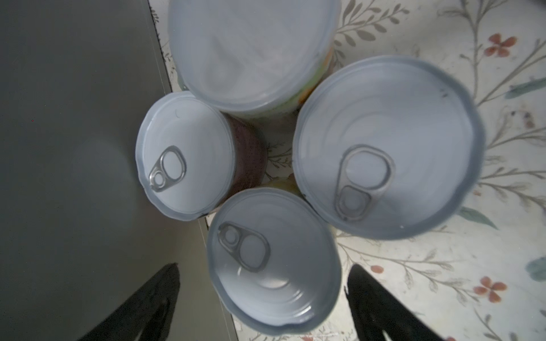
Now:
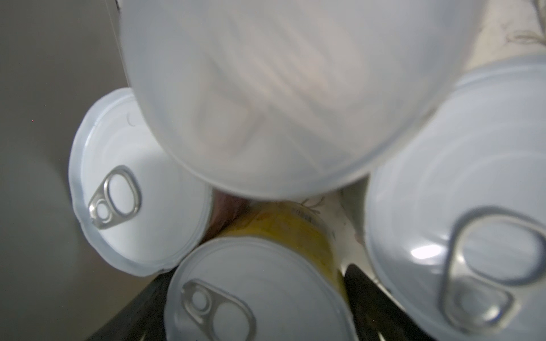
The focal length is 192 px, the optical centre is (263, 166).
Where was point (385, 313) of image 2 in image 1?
on the gripper
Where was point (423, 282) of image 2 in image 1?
[325, 193]
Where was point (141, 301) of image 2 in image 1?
on the gripper
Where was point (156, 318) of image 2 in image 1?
on the gripper
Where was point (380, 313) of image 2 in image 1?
on the gripper
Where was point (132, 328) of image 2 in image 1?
on the gripper
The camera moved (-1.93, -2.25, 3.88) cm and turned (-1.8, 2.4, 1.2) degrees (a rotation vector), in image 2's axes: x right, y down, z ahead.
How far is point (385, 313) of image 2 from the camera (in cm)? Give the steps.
In image 1: it moves with the camera, so can't triangulate
Depth ≈ 6.7 cm
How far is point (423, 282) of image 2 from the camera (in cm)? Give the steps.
In image 1: (325, 193)
Lens distortion: small, but non-square pixels can throw off triangulation
Depth ≈ 5.4 cm
